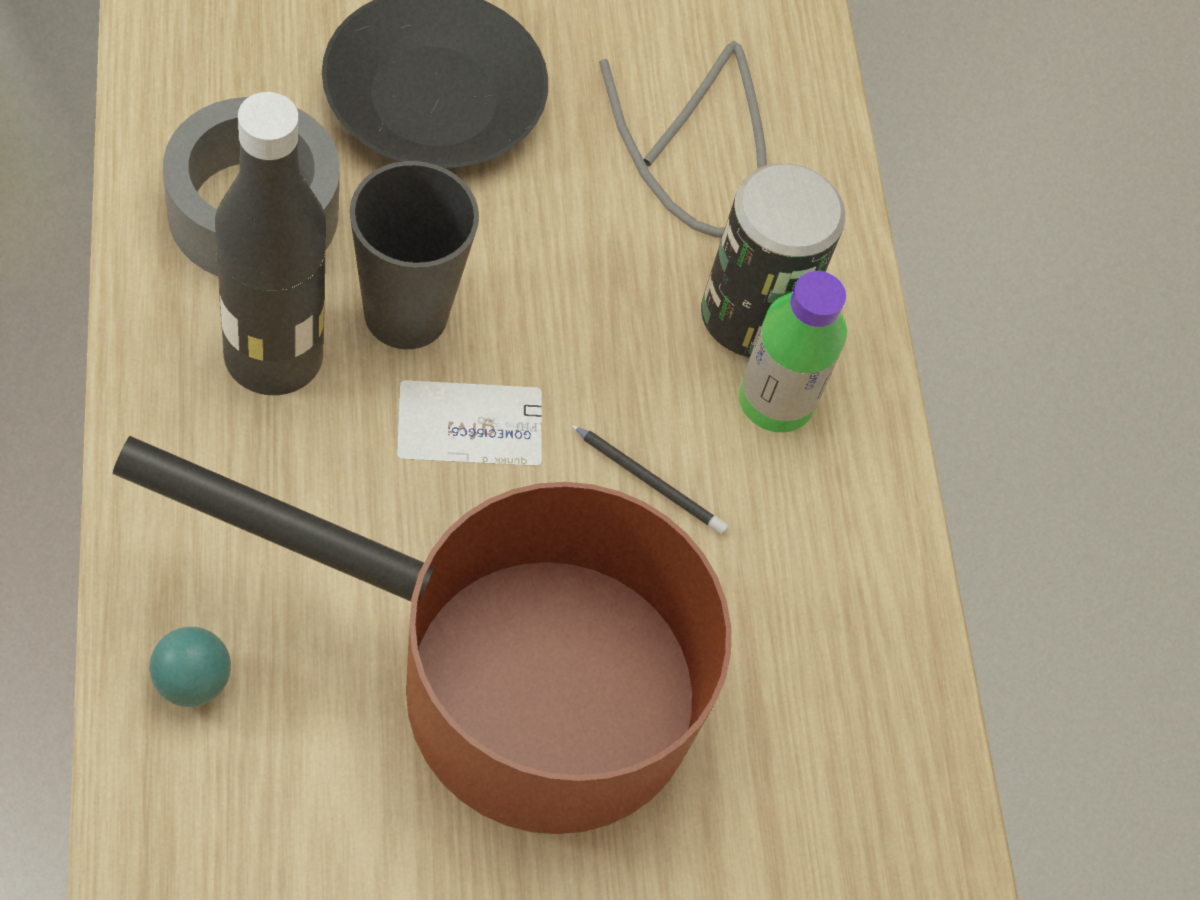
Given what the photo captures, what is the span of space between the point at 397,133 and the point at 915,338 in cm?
88.1

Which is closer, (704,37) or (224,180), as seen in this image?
(224,180)

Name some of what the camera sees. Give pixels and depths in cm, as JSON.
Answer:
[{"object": "plate", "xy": [435, 80], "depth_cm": 132.2}]

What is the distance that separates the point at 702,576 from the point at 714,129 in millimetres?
382

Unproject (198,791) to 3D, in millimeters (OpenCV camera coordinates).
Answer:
(-216, 184, 1076)

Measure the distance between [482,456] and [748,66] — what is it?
0.36m

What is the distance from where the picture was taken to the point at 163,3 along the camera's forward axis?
4.359ft

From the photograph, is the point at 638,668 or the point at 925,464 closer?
the point at 638,668

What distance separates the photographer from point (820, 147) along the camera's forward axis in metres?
1.34

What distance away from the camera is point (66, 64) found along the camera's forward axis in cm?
207.3

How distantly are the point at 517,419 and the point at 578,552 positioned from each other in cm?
10.5

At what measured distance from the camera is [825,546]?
1198 millimetres

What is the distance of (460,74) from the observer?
1.33 m

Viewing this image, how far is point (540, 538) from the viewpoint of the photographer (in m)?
1.14

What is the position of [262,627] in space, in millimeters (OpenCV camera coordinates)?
(-190, 100, 1126)

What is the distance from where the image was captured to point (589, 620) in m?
1.15

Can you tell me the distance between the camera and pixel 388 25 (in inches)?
52.23

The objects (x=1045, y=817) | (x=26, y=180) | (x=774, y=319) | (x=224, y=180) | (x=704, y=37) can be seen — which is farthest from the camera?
(x=26, y=180)
